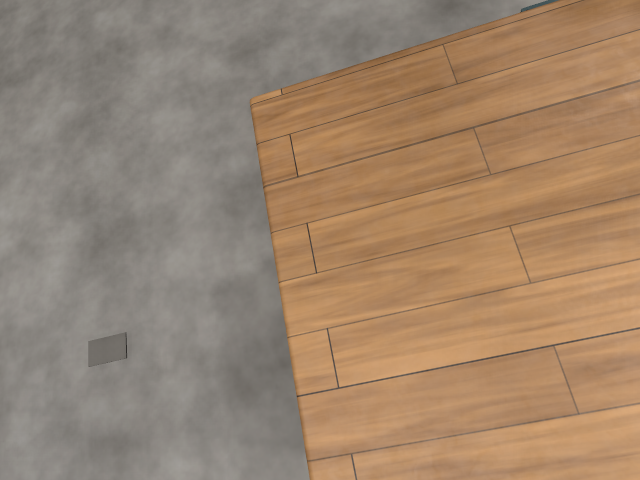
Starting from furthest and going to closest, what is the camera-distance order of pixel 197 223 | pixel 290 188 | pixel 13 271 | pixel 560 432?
pixel 13 271
pixel 197 223
pixel 290 188
pixel 560 432

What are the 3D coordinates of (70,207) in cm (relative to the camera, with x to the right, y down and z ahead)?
(-135.3, -17.6, 225.3)

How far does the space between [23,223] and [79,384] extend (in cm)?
98.8

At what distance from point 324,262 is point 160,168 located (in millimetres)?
1543

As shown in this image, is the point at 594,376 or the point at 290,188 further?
the point at 290,188

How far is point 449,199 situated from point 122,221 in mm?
1778

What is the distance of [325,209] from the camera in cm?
102.3

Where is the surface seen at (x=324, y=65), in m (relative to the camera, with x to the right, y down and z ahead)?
(0.023, -0.905, 2.156)

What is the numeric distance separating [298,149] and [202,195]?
3.720ft

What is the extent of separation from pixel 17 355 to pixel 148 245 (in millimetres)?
841

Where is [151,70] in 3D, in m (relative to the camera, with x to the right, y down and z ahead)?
(-0.979, -0.985, 2.415)

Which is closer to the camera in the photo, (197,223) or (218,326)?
(218,326)

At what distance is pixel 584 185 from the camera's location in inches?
35.64

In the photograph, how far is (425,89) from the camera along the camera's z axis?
1.059m

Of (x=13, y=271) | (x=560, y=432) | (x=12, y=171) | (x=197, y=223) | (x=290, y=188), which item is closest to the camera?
(x=560, y=432)

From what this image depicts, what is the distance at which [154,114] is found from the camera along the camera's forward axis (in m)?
2.313

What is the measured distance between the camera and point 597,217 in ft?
2.889

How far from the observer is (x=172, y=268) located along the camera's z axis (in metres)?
2.006

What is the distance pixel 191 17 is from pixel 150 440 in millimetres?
2288

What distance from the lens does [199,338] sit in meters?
1.872

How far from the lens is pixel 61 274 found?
213.8cm

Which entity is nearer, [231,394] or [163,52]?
[231,394]

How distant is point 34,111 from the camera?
2.530 metres
